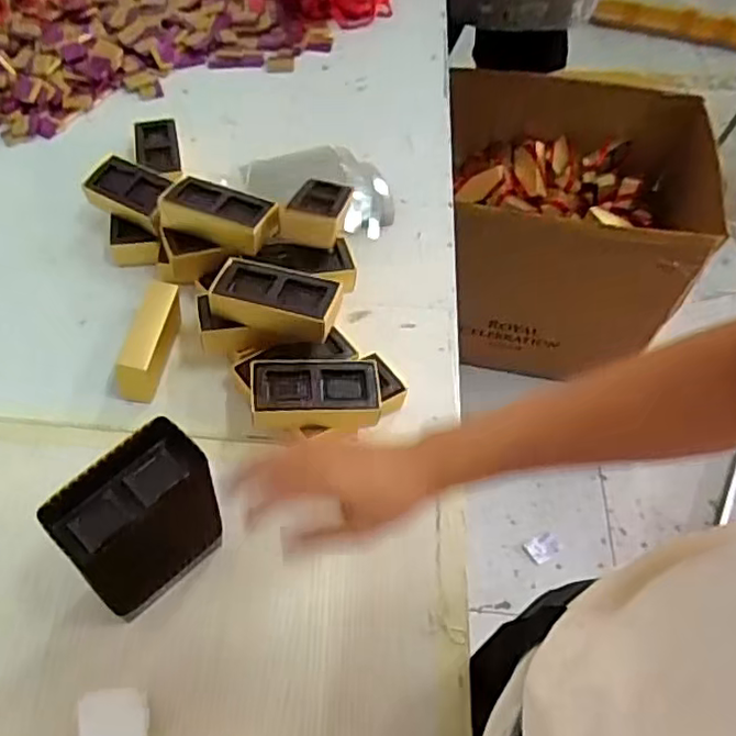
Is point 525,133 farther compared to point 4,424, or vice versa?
point 525,133

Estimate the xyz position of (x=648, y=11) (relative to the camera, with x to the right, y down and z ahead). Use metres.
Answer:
(0.847, -1.083, 2.441)

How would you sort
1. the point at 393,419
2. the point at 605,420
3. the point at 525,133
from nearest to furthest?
the point at 605,420
the point at 393,419
the point at 525,133

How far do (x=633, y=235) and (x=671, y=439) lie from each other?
994mm

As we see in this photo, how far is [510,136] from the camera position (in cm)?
172.2

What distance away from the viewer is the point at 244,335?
639mm

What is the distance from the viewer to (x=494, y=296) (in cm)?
147.9

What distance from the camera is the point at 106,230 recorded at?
2.541ft

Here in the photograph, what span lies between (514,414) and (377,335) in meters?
0.317

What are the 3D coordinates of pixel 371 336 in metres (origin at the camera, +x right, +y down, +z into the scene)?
(0.000, -0.029, 0.737)

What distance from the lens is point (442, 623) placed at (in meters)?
0.540

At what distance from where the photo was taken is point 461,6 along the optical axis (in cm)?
146.0

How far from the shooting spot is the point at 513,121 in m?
1.697

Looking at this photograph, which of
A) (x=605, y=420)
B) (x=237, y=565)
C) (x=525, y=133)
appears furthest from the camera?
(x=525, y=133)

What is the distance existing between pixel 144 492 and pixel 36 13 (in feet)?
3.056

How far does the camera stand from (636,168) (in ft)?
5.565

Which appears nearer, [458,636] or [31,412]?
[458,636]

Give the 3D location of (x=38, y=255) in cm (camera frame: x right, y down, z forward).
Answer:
(-38.6, -13.0, 75.5)

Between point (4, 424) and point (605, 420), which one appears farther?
point (4, 424)

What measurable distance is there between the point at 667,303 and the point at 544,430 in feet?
3.777

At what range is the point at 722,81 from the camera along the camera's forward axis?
257.4cm

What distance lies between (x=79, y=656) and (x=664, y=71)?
2623 millimetres

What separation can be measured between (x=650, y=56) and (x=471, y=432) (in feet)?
8.031
